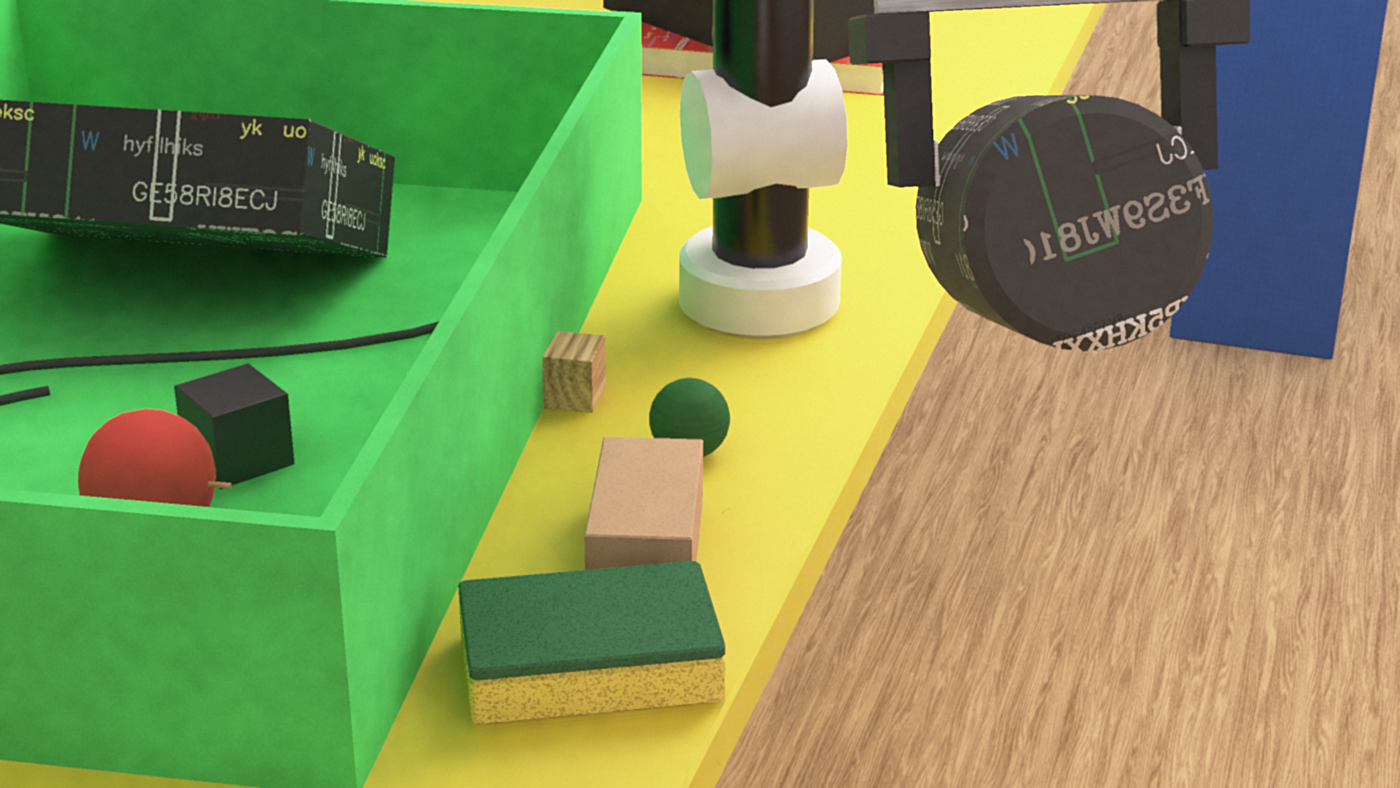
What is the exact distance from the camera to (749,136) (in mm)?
1154

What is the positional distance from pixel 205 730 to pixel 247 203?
1.207ft

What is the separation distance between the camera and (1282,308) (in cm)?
310.6

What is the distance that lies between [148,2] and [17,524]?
0.620 metres

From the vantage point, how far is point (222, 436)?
1.039 metres

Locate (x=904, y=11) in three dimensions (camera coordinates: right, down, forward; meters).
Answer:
(0.074, -0.138, 0.798)

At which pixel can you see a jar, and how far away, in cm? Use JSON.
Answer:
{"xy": [1067, 218], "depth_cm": 76.3}

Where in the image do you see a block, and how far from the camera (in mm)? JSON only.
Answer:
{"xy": [574, 371], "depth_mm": 1117}

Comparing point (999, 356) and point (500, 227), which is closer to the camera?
point (500, 227)

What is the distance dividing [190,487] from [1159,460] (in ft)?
6.762

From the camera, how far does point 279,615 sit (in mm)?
815

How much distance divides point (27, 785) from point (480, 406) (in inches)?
10.19

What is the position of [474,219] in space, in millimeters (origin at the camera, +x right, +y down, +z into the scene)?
(-136, -105, 1338)

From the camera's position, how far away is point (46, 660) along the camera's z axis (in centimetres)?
84.3

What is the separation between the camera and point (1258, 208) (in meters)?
3.052

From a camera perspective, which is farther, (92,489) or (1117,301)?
(92,489)

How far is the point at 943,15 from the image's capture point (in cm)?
169.8

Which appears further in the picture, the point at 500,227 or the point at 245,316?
the point at 245,316

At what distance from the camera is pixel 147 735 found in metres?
0.852
